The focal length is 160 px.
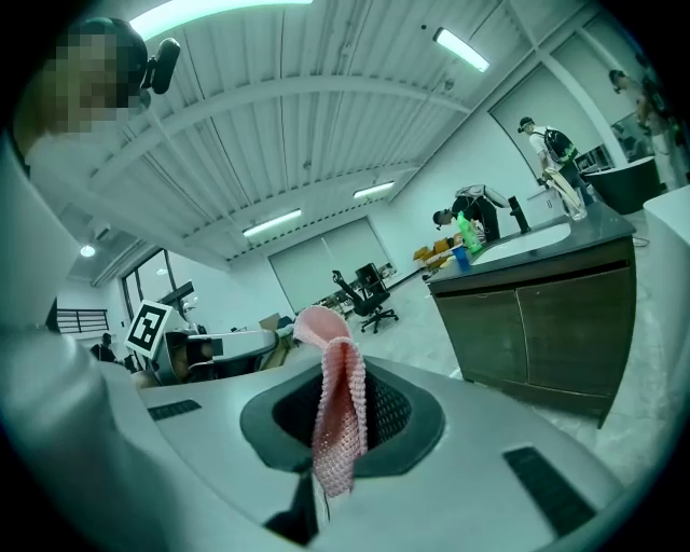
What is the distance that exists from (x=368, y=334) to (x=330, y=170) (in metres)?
2.989

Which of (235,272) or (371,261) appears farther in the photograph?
(371,261)

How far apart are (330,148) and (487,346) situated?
9.763 ft

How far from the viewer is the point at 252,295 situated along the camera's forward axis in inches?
161.63

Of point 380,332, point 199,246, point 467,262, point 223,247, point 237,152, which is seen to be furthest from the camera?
point 223,247

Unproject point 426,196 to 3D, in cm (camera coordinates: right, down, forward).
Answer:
(227.1, -222.1, 402.5)

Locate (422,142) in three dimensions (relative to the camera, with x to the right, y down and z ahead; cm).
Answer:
(173.3, -300.8, 287.0)

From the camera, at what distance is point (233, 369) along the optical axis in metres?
0.160

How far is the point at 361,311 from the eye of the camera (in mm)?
2447

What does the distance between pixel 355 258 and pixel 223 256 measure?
365.0 cm

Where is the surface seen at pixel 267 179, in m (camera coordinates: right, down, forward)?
(-1.215, -1.520, 2.206)

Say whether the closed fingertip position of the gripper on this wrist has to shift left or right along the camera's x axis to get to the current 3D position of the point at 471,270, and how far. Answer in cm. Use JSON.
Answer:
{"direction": "right", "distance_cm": 50.7}

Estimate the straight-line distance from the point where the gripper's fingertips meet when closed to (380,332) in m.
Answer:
2.430

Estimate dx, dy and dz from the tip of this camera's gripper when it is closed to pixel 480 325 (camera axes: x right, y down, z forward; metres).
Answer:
(0.576, 0.154, 0.450)

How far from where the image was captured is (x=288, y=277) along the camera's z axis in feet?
14.546

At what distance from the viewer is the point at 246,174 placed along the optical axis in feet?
6.146

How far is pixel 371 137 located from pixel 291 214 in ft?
6.578

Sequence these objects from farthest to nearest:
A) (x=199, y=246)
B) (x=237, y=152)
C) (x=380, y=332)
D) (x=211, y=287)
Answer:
(x=211, y=287) > (x=199, y=246) > (x=380, y=332) > (x=237, y=152)

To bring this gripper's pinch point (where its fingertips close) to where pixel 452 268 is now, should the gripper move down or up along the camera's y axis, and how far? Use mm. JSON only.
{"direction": "up", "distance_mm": 87}

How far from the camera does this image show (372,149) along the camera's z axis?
260.1 cm

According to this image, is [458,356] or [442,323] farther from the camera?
[442,323]

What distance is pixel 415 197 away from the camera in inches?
171.38

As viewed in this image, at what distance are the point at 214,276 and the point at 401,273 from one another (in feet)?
18.273

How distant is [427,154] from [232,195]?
4.320 meters

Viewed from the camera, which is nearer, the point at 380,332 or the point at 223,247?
the point at 380,332

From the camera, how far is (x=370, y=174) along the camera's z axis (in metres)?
3.228

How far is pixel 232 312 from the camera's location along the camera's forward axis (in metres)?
3.893
